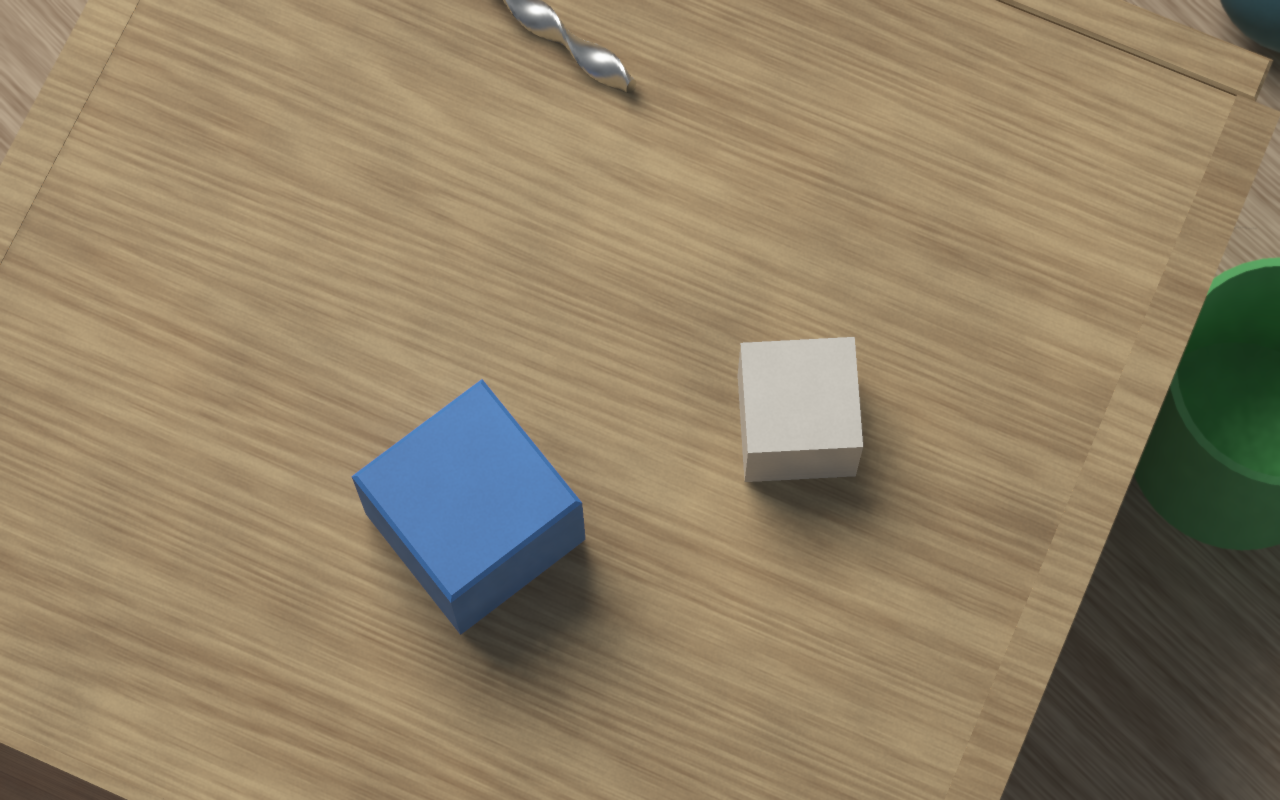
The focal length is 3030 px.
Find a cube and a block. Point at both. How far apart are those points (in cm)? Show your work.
Cube: at (799, 409), depth ≈ 79.7 cm
Block: at (471, 506), depth ≈ 77.7 cm
Gap across the image ≈ 8.9 cm
Depth gap = 79.7 - 77.7 = 2.0 cm
Distance = √(gap across the image² + depth gap²) = √(8.9² + 2.0²) = 9.1 cm
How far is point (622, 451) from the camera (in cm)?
82.5
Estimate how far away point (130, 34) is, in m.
0.860
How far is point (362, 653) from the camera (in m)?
0.810
